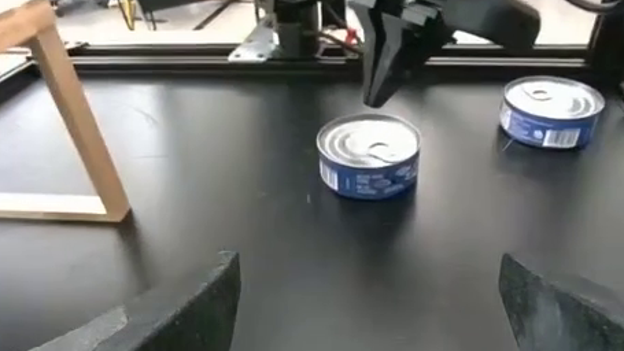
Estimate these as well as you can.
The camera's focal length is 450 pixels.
How close are the fingertips to the blue-labelled can, distance-wise? Give it in mm. Just the number.

239

